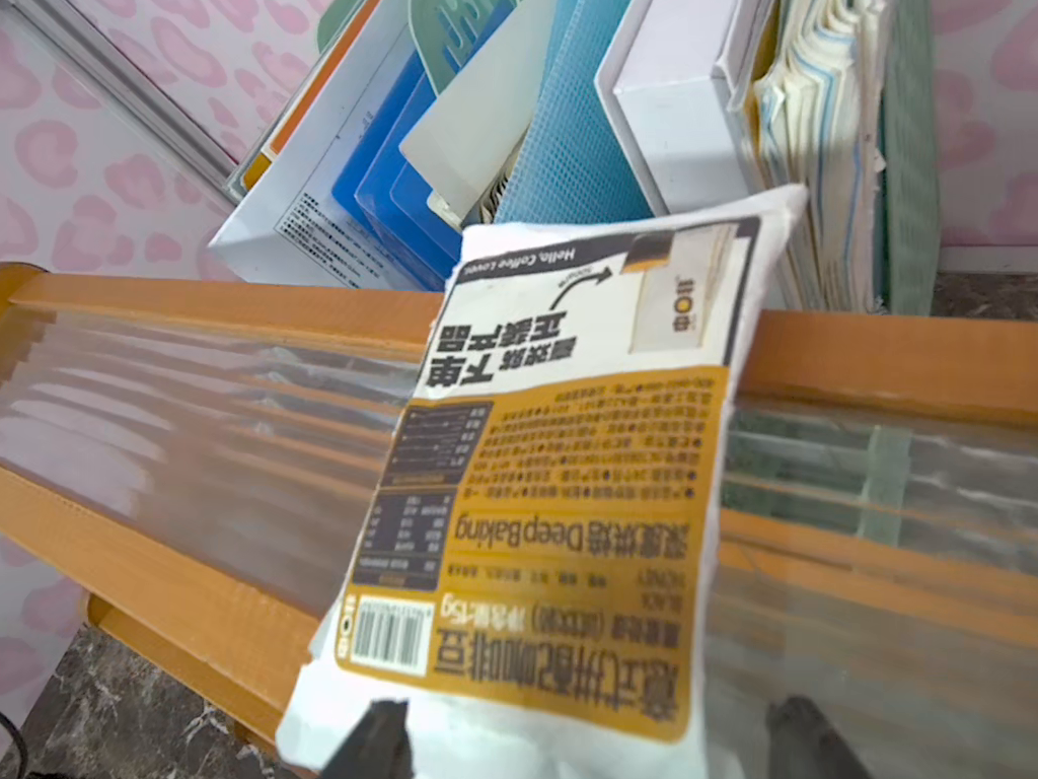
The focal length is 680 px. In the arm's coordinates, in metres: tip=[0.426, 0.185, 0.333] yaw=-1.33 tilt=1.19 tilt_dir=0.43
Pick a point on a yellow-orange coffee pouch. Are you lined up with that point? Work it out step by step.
Yellow-orange coffee pouch: pixel (567, 497)
Spot straight below the gripper: (610, 750)
Offset right in the image: about -0.006 m
Offset up in the image: about 0.038 m
Image right, in the arm's axes = (cos(yaw), sin(yaw)) = (cos(-1.33), sin(-1.33)) = (0.238, -0.971)
Image up, in the arm's axes = (-sin(yaw), cos(yaw)) = (0.971, 0.238)
Move = offset right * image right + offset up * image up = -0.006 * (0.238, -0.971) + 0.038 * (0.971, 0.238) = (0.035, 0.015) m
New position = tip + move = (0.426, 0.185) + (0.035, 0.015) = (0.461, 0.200) m
Distance to move = sqrt(0.035^2 + 0.015^2) = 0.038 m
Lined up (within 0.02 m)? 0.038 >= 0.02, so no
